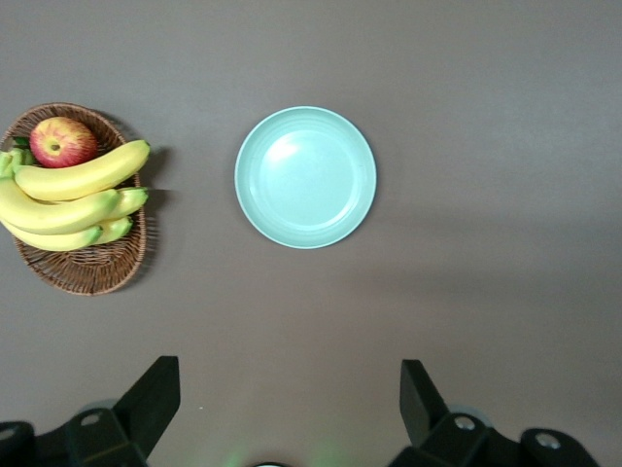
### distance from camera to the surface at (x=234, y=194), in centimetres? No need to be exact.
Around 56 cm.

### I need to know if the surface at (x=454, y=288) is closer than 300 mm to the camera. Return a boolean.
False

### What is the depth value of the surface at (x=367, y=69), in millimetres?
Roughly 521 mm.

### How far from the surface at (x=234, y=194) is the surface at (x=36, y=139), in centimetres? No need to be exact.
Best guess: 26 cm.

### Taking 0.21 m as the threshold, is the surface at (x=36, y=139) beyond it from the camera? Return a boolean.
True

